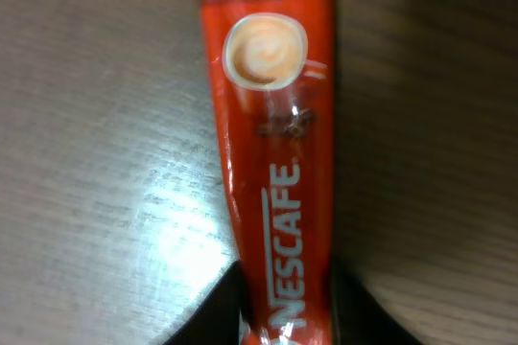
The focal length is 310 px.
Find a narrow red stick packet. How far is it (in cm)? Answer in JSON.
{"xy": [270, 34], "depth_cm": 7.1}
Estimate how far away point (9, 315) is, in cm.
10.7
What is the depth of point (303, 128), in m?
0.075
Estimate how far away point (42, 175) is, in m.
0.091
